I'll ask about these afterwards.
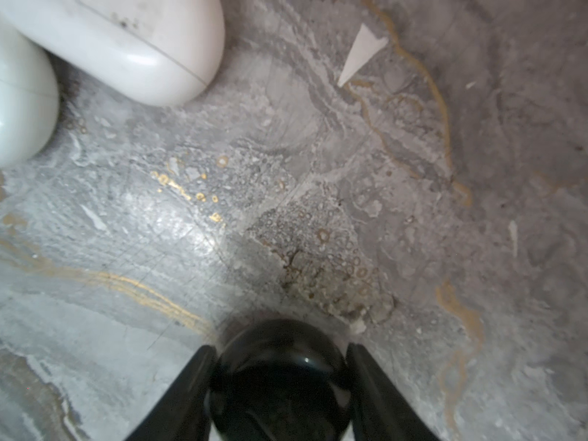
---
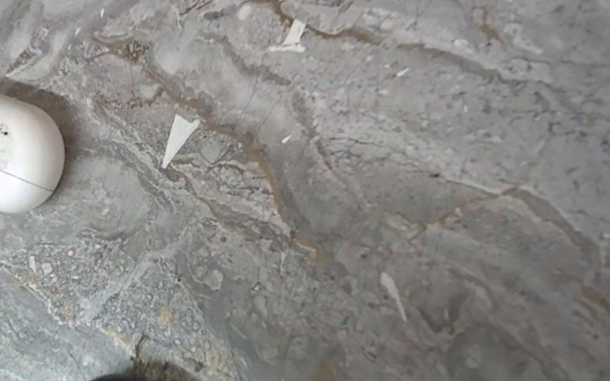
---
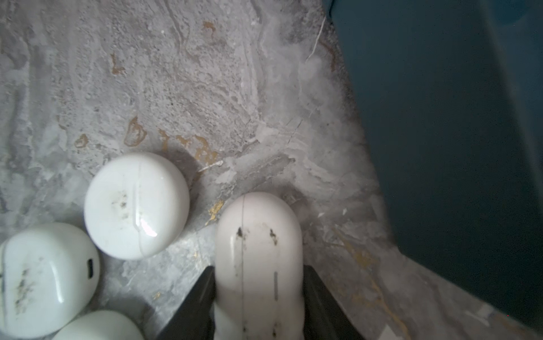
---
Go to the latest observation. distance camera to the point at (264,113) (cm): 11
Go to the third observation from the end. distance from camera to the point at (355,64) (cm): 8
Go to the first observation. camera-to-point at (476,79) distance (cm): 8
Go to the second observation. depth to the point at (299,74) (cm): 18
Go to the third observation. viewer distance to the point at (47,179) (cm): 11
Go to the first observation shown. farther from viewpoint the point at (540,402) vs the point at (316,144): point at (540,402)
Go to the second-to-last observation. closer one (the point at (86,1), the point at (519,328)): point at (519,328)
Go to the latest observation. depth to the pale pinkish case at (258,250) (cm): 8
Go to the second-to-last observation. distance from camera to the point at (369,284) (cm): 17
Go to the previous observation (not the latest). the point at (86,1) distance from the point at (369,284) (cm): 15
